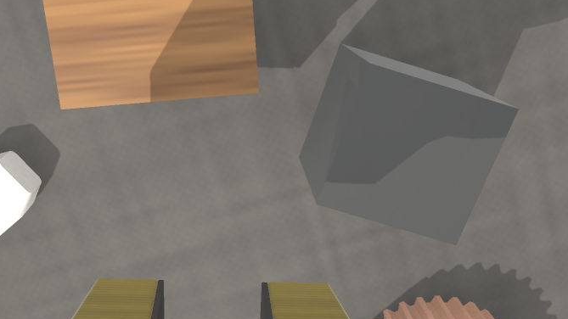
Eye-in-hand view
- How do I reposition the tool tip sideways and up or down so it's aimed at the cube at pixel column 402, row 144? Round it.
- Adjust 4 cm to the right and 2 cm up.
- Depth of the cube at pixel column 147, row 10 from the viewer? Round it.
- About 10 cm from the camera.
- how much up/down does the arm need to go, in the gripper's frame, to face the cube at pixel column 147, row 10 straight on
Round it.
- About 5 cm up.
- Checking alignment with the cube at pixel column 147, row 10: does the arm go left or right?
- Left, I think.
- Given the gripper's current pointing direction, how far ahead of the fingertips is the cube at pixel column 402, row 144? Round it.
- 3 cm more.
